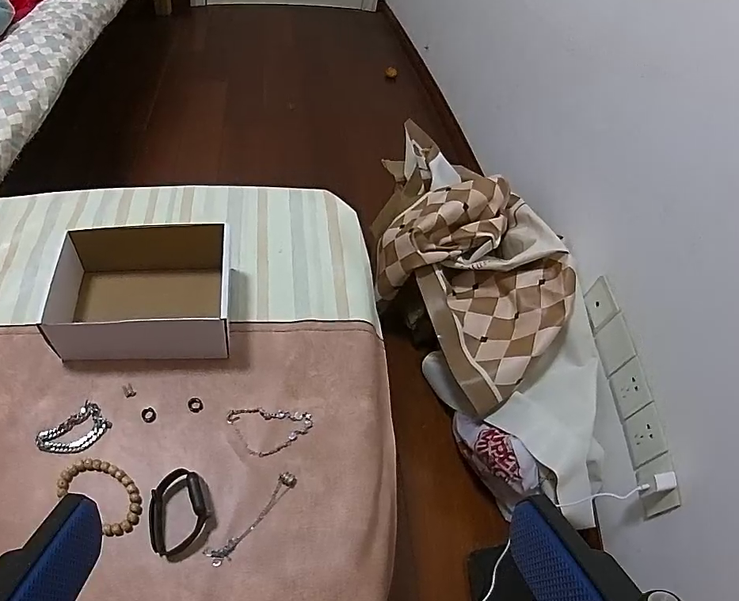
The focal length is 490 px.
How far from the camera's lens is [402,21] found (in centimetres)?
200.7

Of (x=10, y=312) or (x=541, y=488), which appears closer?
(x=10, y=312)

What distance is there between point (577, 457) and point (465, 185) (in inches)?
21.58

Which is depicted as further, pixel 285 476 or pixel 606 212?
pixel 606 212

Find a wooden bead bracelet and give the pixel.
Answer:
(100, 494)

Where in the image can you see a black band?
(181, 514)

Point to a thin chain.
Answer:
[271,426]

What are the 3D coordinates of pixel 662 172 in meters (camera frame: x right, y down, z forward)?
(0.499, -0.227, 0.702)

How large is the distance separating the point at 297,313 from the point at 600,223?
667 millimetres

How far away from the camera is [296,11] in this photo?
214.5 cm

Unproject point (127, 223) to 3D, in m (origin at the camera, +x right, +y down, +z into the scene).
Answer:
(-0.296, -0.103, 0.551)

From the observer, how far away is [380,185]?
1393mm

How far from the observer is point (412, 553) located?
2.617 feet

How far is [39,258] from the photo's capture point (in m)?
0.494

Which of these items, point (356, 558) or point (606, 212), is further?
point (606, 212)

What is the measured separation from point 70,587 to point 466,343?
822 millimetres

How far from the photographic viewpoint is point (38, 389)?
0.402 meters

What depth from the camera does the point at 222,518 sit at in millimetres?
377

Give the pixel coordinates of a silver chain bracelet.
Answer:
(73, 428)

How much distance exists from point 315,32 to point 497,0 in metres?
1.090

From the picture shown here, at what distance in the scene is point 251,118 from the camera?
148.2 centimetres
